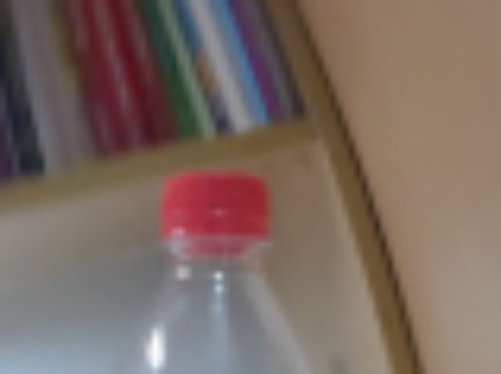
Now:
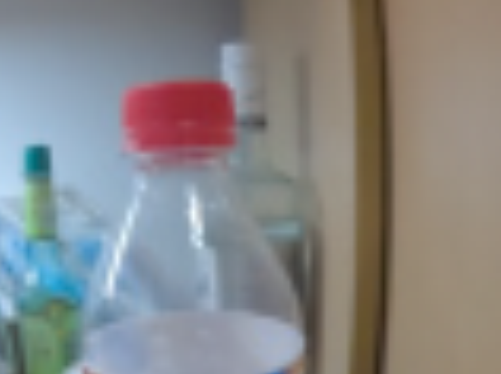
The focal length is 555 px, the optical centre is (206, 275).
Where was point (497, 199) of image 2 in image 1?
out of view
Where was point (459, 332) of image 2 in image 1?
out of view
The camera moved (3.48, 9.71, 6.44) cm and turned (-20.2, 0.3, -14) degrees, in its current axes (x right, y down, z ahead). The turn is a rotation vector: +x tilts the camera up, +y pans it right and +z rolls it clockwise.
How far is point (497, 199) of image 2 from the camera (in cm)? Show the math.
Match in image 1: out of view, so can't triangulate
Depth by eye ≈ 21.2 cm
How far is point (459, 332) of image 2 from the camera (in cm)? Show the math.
Match in image 1: out of view, so can't triangulate
Depth by eye ≈ 24.7 cm
